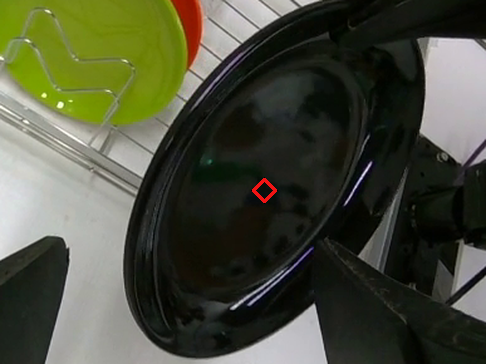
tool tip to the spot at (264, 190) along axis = 4.6 cm
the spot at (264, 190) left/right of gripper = right
